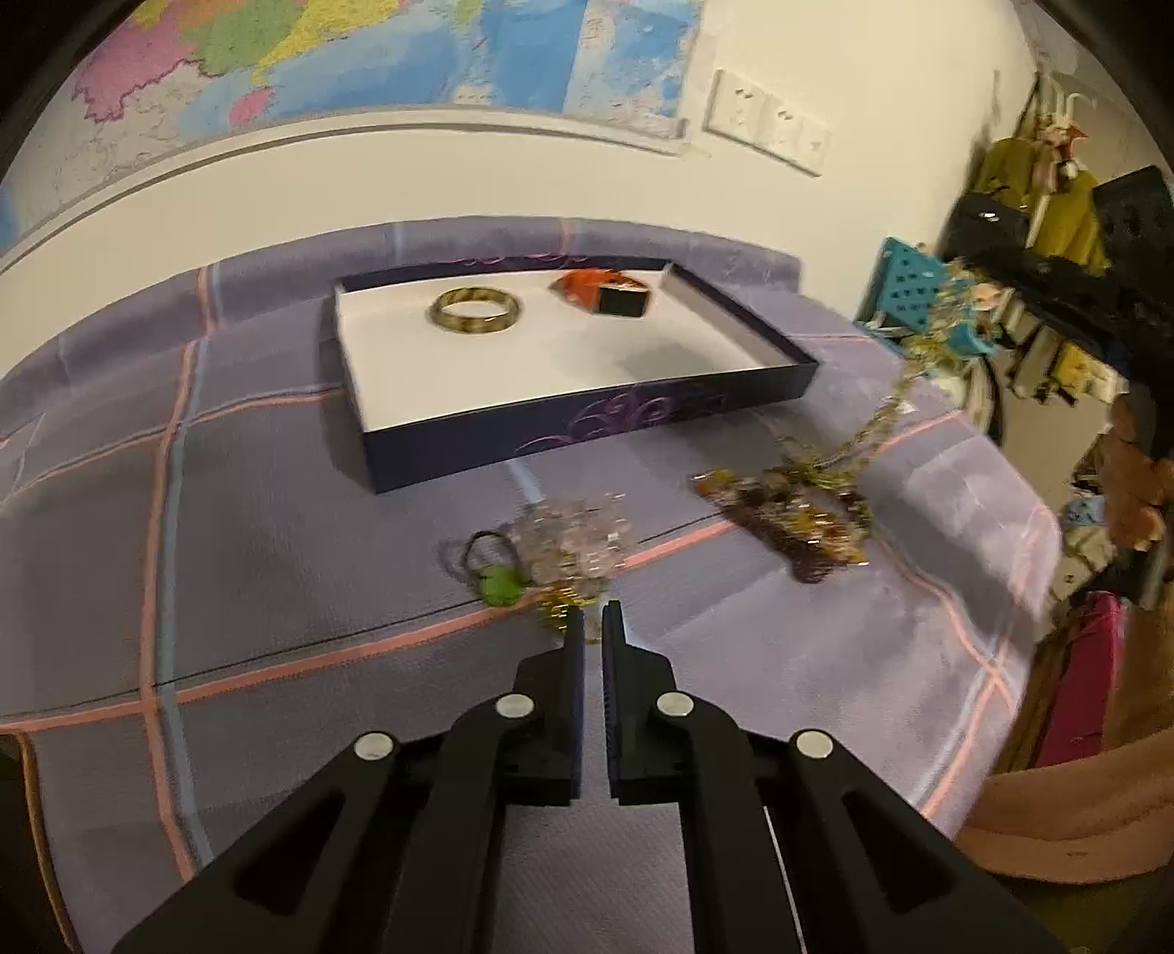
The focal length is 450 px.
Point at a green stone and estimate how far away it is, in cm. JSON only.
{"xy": [503, 588], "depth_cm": 15.0}
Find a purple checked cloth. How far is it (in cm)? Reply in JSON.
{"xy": [218, 607], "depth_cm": 11.9}
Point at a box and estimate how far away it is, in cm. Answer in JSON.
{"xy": [442, 402], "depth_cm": 21.7}
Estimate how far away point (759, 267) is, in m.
0.539
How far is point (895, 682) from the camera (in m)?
0.152
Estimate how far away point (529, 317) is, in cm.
29.5
